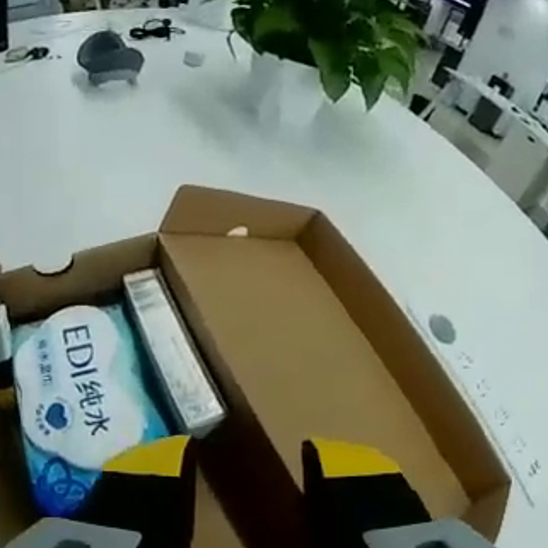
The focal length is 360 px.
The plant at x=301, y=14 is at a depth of 42 centimeters.
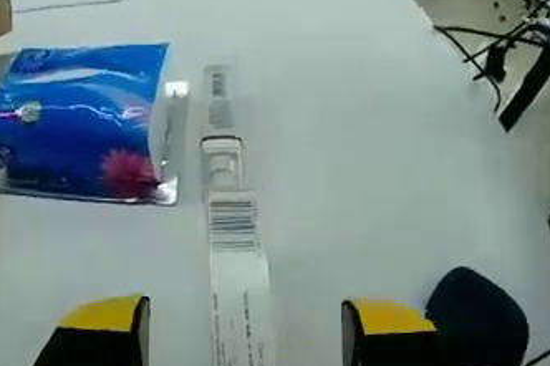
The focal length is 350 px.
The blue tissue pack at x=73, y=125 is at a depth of 20 centimeters.
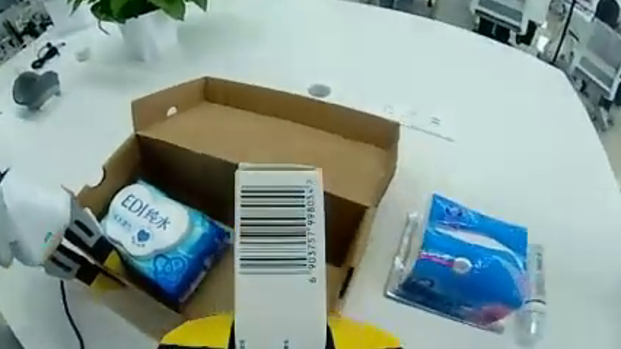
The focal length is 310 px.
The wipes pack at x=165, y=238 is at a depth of 28 centimeters.
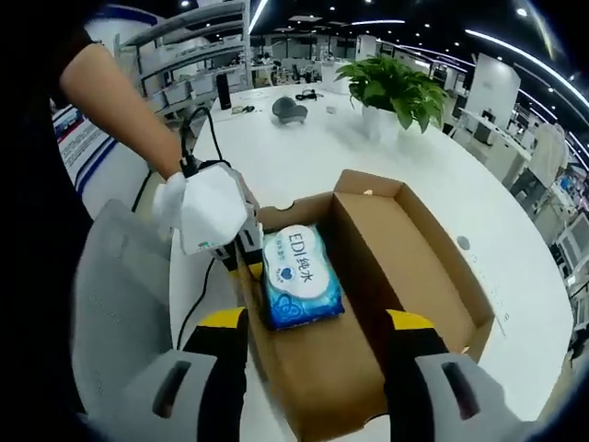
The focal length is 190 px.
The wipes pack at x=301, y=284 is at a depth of 22 centimeters.
